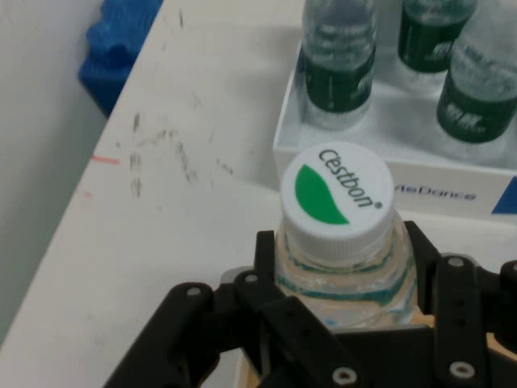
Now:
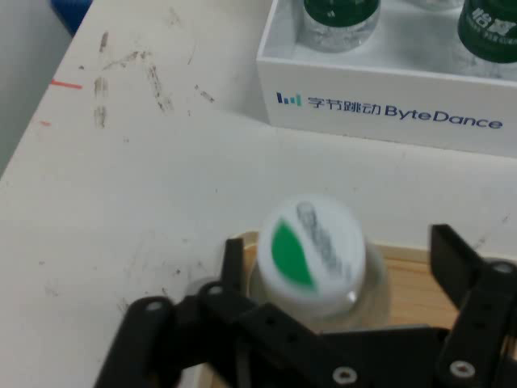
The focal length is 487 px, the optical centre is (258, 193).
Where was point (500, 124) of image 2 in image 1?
[474, 196]
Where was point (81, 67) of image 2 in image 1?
[118, 144]
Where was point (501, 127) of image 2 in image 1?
[474, 198]
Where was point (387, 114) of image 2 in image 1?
hidden
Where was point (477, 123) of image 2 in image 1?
[454, 195]
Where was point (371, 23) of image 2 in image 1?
[363, 108]
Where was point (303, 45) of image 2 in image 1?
[307, 124]
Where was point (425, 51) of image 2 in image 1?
[410, 129]
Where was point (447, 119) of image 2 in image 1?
[430, 192]
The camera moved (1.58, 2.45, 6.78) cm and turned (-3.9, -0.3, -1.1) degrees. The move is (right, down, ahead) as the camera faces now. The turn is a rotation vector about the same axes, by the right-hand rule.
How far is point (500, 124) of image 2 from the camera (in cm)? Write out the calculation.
In image 1: (474, 196)
Lens distortion: small
Corrected for the turn = (474, 196) rotated by (3.9, 0.3, 1.1) degrees = (478, 167)
Shift in y = 167 - 124 = 43 px
Pixels from centre = 167 - 193 = -26 px
Depth = (focal length * move down - pixels from centre * move ahead) / shift = (487 * 2.45 - (-26) * 6.78) / 43 = (1193.15 - (-176.28)) / 43 = 1369.43 / 43 = 31.8 cm
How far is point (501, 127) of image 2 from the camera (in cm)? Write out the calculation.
In image 1: (474, 198)
Lens distortion: small
Corrected for the turn = (474, 198) rotated by (3.9, 0.3, 1.1) degrees = (478, 169)
Shift in y = 169 - 127 = 42 px
Pixels from centre = 169 - 193 = -24 px
Depth = (focal length * move down - pixels from centre * move ahead) / shift = (487 * 2.45 - (-24) * 6.78) / 42 = (1193.15 - (-162.72)) / 42 = 1355.87 / 42 = 32.3 cm
